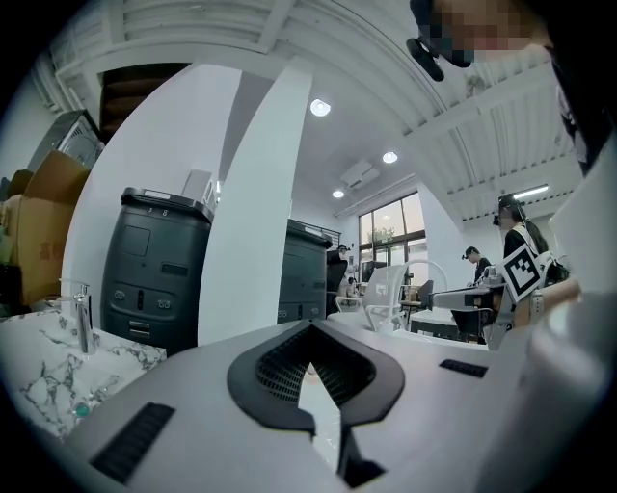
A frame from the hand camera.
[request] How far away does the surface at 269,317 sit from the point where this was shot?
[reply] About 377 millimetres.
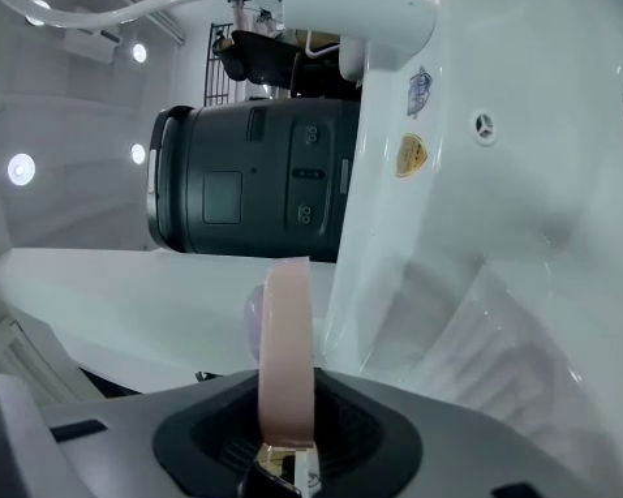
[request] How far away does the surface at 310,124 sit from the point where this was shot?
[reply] About 546 millimetres.
